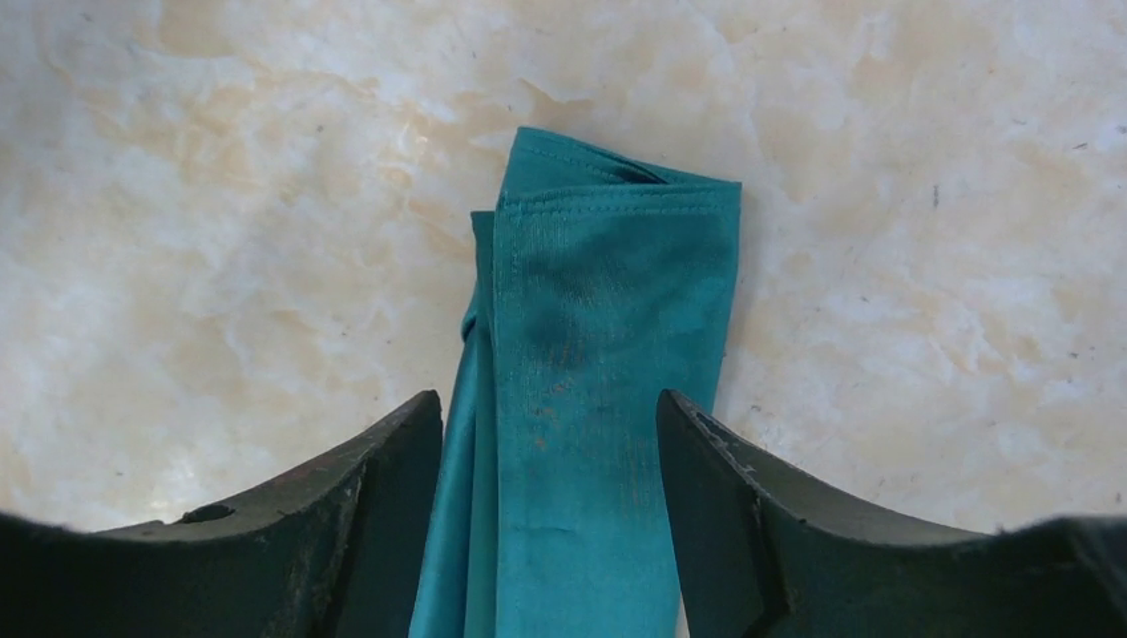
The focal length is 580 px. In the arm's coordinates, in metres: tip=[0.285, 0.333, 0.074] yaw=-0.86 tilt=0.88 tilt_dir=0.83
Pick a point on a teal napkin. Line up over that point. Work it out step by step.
Teal napkin: at (608, 238)
Where the gripper would land: (566, 386)
Error right in the picture ≈ 0.014 m
Error up in the picture ≈ 0.046 m
Picture right, in the arm's axes = (cos(yaw), sin(yaw)) = (cos(-0.86), sin(-0.86)) = (0.652, -0.758)
Picture up, in the arm's axes = (-sin(yaw), cos(yaw)) = (0.758, 0.652)
Move = error right · picture right + error up · picture up = 0.014 · (0.652, -0.758) + 0.046 · (0.758, 0.652) = (0.044, 0.019) m
New position = tip + move = (0.285, 0.333) + (0.044, 0.019) = (0.329, 0.352) m
Length of the move = √(0.044² + 0.019²) = 0.048 m
Lined up before the move (within 0.02 m)? 0.048 ≥ 0.02, so no
